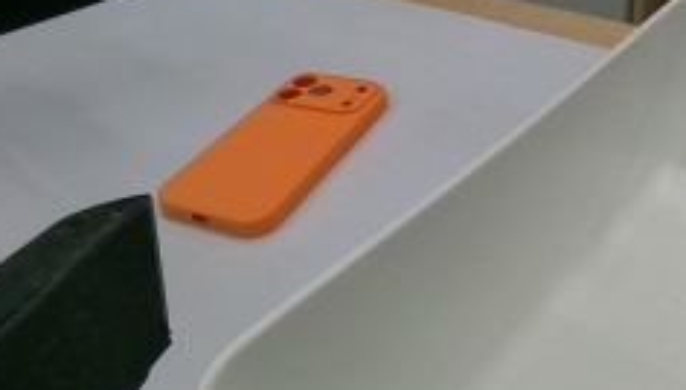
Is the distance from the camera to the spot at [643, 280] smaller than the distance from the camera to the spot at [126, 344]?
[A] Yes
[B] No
B

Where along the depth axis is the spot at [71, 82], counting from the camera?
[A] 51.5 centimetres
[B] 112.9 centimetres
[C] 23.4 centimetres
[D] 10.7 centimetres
A

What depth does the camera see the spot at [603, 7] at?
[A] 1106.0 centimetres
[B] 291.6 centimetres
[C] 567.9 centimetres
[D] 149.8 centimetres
D

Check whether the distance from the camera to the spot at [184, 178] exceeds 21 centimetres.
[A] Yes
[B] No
A

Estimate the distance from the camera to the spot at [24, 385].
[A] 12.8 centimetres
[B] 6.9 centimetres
B

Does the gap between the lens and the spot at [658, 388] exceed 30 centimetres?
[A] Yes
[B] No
B

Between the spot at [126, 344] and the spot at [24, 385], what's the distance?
1.9 centimetres

